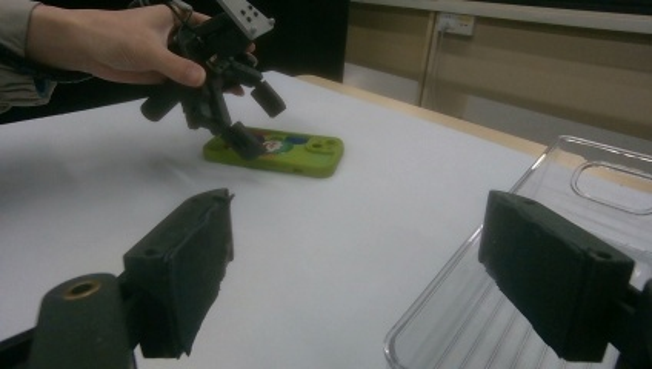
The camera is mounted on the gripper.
### In three-dimensional space, how far apart are point (508, 119) and point (506, 277)?
(A) 487.2 centimeters
(B) 174.5 centimeters
(C) 291.6 centimeters
(D) 814.3 centimeters
B

### How far away from the viewer does point (303, 311) sit?
(A) 93.5 centimeters
(B) 21.6 centimeters
(C) 45.0 centimeters
(D) 10.4 centimeters
B

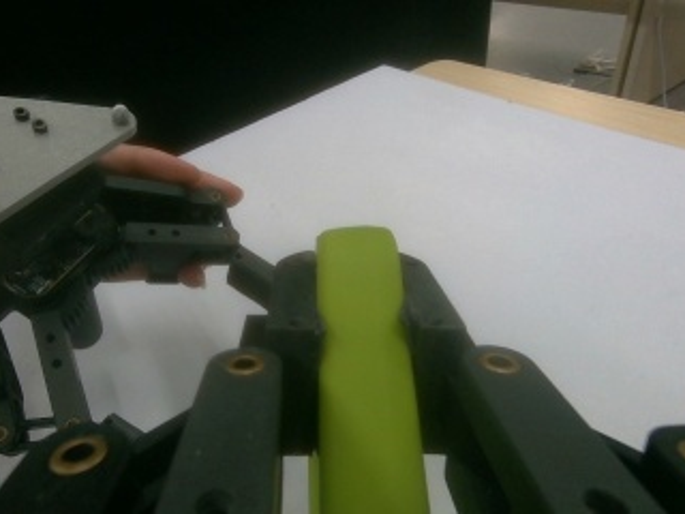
### In three-dimensional space, how far apart are point (643, 339) and point (647, 395)?
(A) 3.5 centimeters
(B) 2.3 centimeters
(C) 5.4 centimeters
A

### How far away from the viewer does point (647, 395) sit?
(A) 35.8 centimeters
(B) 83.8 centimeters
(C) 23.4 centimeters
(D) 54.7 centimeters
C

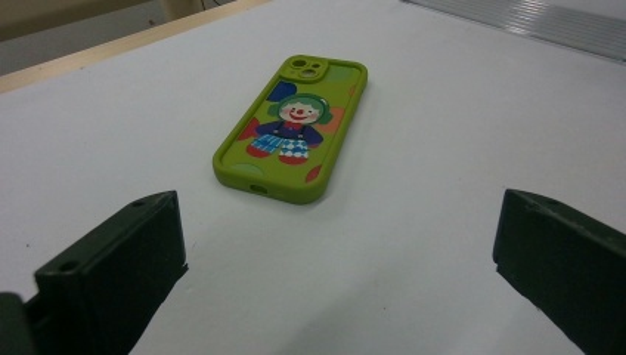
### In three-dimensional space, how far apart are point (3, 184) and point (267, 40)?
(A) 3.6 centimeters
(B) 13.0 centimeters
(C) 6.8 centimeters
(D) 24.7 centimeters
D

### How far away from the viewer does point (374, 107) sit?
(A) 51.1 centimeters
(B) 25.5 centimeters
B

